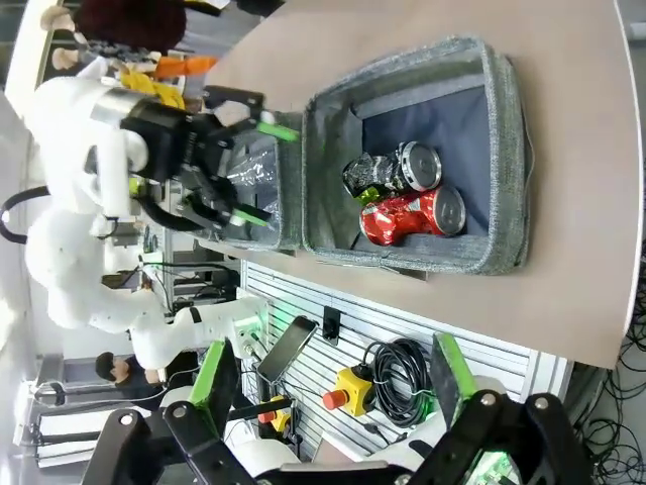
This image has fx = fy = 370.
lens-to-spot at pixel (507, 171) distance: 0.277 meters
range to the spot at pixel (452, 109): 0.376 meters
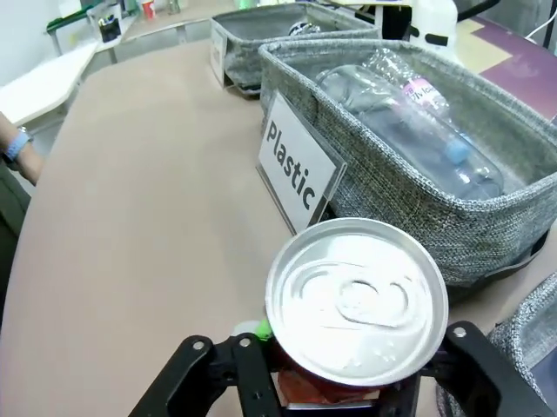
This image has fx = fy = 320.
lens-to-spot at pixel (338, 157) distance: 0.193 meters
range to the spot at pixel (74, 287): 0.229 meters
